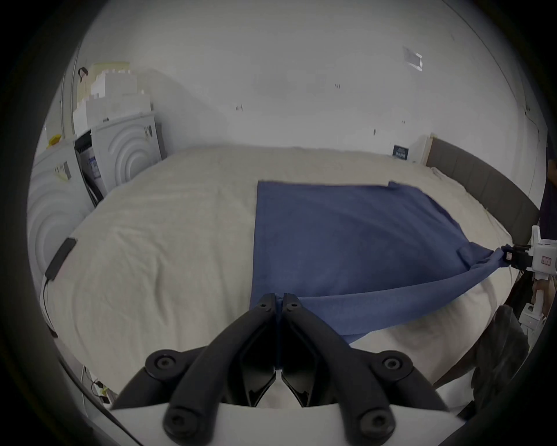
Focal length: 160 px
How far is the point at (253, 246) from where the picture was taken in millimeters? approximately 283 millimetres
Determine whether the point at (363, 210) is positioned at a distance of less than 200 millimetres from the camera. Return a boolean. false
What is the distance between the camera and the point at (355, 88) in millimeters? approximately 798 millimetres
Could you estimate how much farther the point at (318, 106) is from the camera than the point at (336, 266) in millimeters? approximately 641 millimetres
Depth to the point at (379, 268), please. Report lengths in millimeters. approximately 252 millimetres
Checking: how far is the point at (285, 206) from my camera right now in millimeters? approximately 384 millimetres
